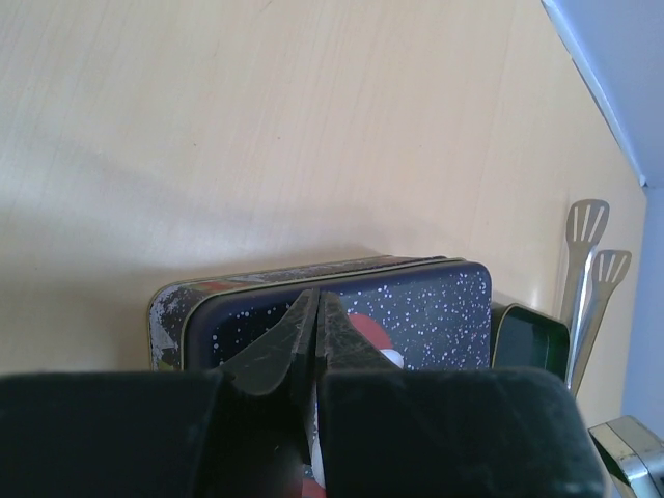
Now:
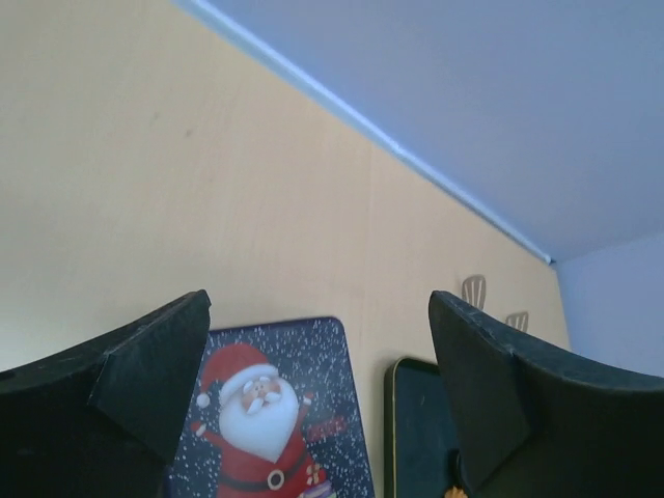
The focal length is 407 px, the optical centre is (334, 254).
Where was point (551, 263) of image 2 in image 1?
[644, 186]
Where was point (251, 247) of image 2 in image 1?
[348, 116]
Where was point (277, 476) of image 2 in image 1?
out of view
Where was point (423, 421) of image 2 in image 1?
hidden
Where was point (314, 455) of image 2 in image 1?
hidden
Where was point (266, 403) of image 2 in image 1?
hidden
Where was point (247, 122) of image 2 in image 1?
out of view
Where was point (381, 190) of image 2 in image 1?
[516, 53]
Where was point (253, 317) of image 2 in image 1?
[341, 237]
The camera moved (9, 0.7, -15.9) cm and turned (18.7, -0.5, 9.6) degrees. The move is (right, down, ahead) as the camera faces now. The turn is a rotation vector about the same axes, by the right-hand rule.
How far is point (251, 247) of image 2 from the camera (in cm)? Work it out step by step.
Same point in image 1: (348, 116)
Lens distortion: small
With the camera's turn undone = (348, 116) rotated by (-18.7, 0.5, -9.6) degrees = (340, 253)
Parallax in x = 340 − 251 = 89 px
Pixels from centre = 340 − 334 = 6 px
Depth = (focal length × move right − pixels from centre × move ahead) / parallax = (407 × 9 − 6 × (-15.9)) / 89 = (3663 − (-95.4)) / 89 = 3758.4 / 89 = 42.2 cm
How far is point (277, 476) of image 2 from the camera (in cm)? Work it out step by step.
Same point in image 1: out of view, so can't triangulate
Estimated depth ≈ 29.1 cm
